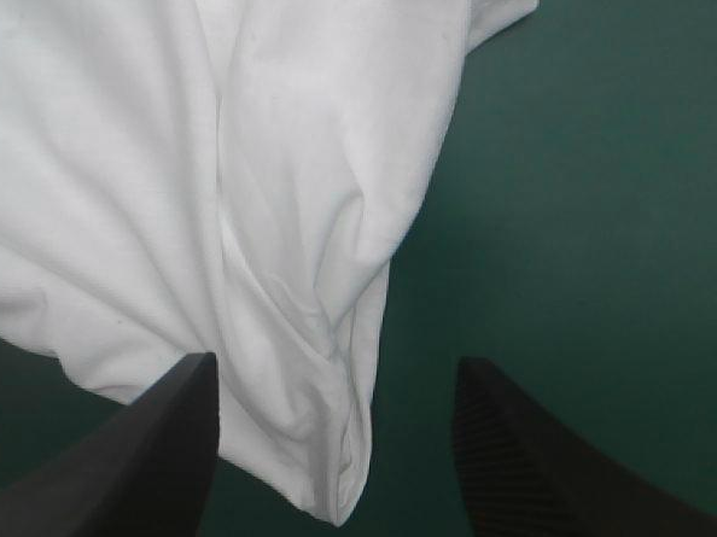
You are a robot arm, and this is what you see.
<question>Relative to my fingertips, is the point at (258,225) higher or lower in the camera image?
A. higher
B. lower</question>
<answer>A.</answer>
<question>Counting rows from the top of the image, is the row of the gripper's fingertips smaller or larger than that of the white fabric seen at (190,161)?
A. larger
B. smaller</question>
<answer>A.</answer>
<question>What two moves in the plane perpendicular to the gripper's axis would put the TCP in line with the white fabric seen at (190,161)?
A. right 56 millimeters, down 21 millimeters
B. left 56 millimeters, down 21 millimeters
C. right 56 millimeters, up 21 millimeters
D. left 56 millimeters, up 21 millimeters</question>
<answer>D.</answer>
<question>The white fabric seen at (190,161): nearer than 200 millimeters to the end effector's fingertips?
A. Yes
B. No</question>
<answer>A.</answer>
